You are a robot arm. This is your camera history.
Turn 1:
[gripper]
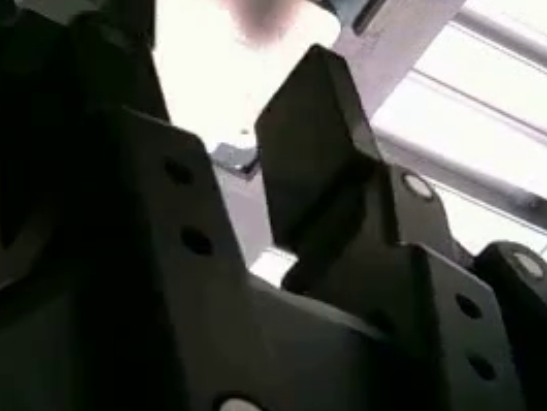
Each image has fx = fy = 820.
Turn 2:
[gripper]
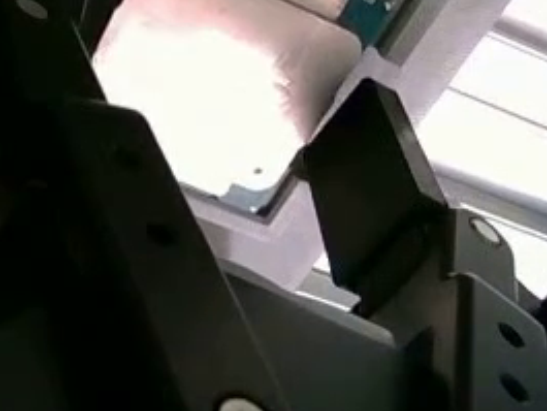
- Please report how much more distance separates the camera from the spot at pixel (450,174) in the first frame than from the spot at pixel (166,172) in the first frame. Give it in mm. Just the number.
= 131
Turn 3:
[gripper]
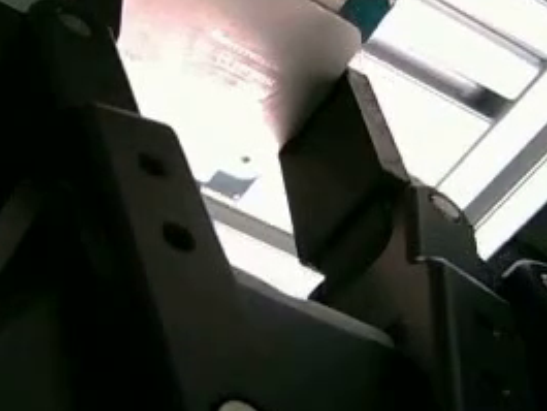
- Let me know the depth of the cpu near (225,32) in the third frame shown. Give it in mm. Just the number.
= 142
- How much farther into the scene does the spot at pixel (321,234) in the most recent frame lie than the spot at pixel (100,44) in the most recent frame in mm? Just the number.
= 38
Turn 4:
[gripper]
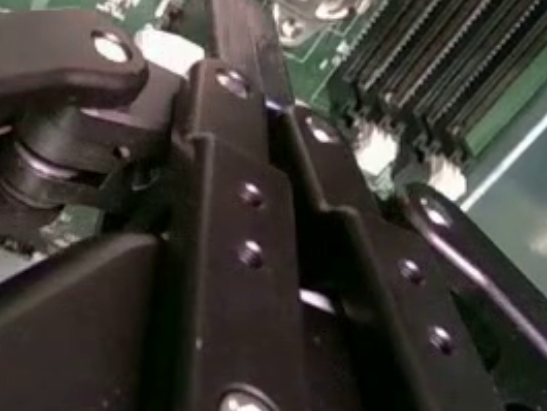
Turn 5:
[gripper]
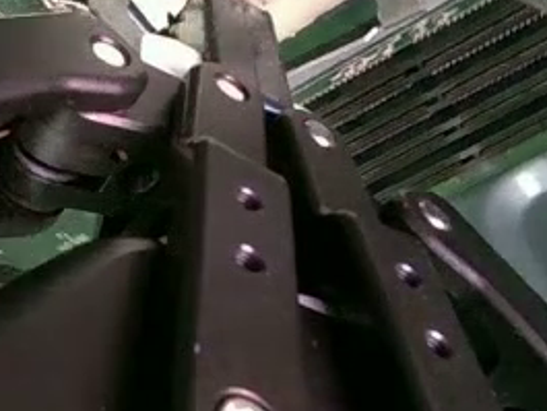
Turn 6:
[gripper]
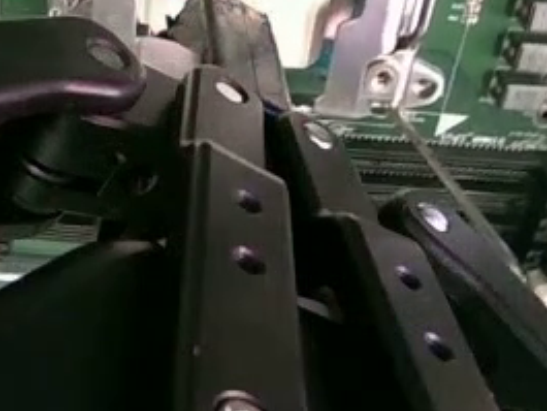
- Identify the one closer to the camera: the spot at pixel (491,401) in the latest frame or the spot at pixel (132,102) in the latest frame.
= spot at pixel (491,401) in the latest frame
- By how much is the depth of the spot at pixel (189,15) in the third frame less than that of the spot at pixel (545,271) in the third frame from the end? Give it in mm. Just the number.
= 53
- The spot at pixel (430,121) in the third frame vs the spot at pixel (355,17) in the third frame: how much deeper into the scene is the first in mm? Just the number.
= 123
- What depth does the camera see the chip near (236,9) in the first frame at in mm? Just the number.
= 162
